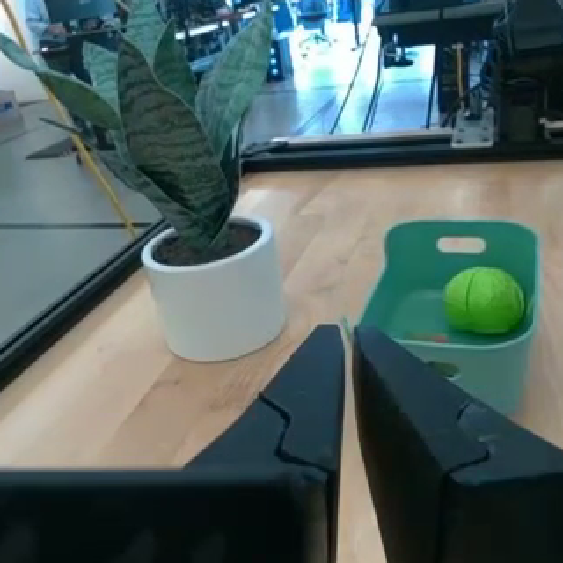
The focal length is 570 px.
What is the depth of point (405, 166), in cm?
72.7
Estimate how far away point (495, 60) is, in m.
0.66
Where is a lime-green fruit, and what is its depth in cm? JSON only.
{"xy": [486, 298], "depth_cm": 36.0}
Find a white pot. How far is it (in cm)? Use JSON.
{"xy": [219, 289], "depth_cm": 37.5}
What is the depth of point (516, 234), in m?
0.38
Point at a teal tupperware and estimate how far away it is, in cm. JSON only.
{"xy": [416, 289], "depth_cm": 42.4}
